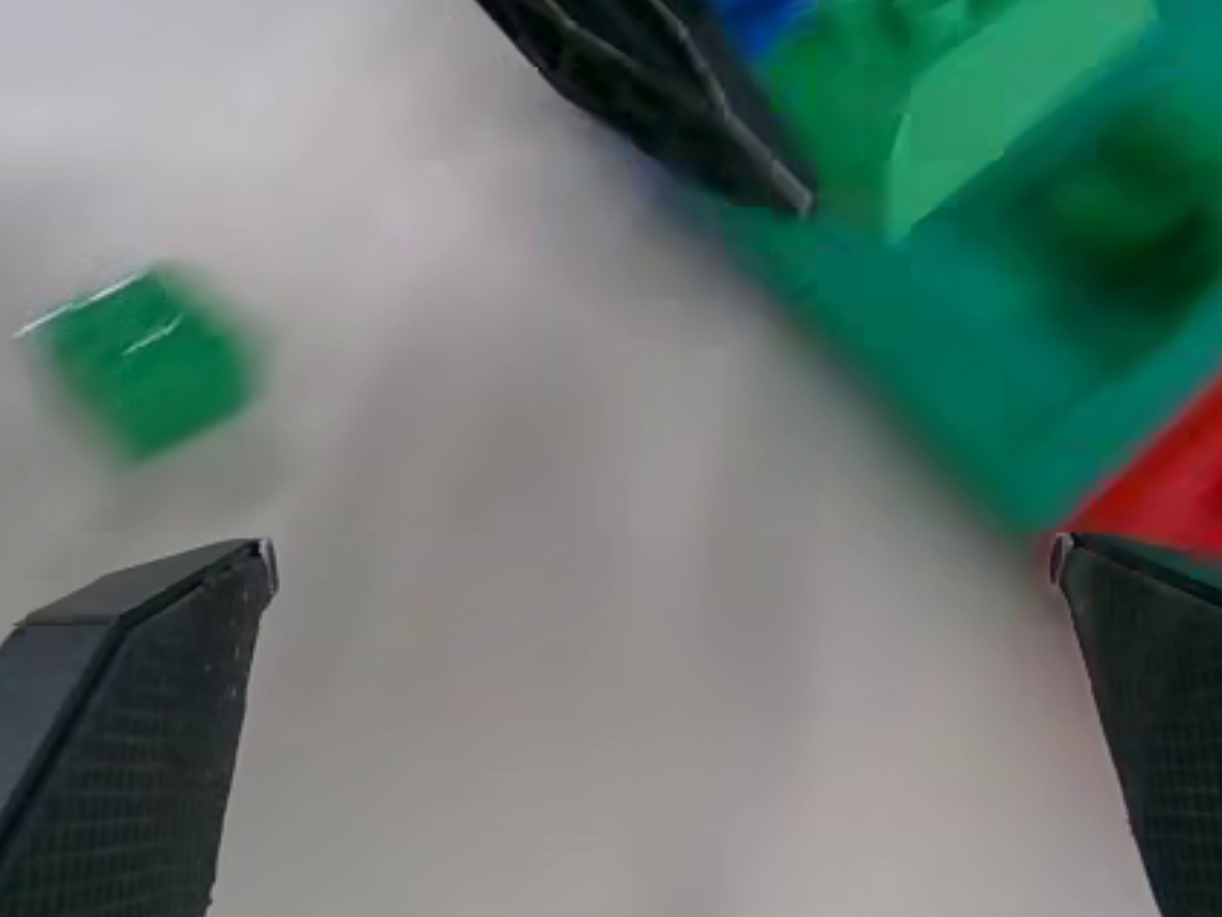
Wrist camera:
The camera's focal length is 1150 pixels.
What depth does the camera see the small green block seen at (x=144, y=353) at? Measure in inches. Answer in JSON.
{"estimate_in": 8.7}
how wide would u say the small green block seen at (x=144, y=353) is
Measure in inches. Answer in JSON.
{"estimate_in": 1.3}
